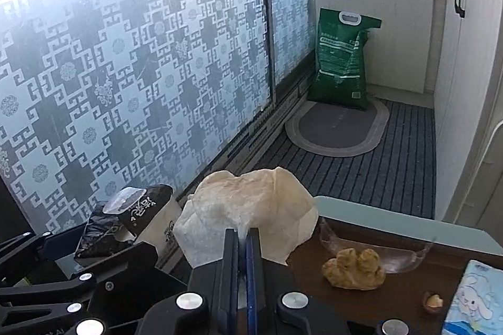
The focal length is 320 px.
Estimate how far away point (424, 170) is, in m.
0.972
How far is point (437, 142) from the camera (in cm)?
97.5
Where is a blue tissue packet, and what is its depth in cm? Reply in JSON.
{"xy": [484, 308], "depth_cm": 16.8}
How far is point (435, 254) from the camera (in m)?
0.226
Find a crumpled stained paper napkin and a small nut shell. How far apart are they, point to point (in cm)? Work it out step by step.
Crumpled stained paper napkin: pixel (247, 209), depth: about 12.6 cm
Small nut shell: pixel (432, 302), depth: about 19.3 cm
Offset across the image: about 16.8 cm
Depth offset = 19.3 - 12.6 = 6.7 cm
Total distance = sqrt(offset across the image^2 + depth offset^2) = sqrt(16.8^2 + 6.7^2) = 18.1 cm
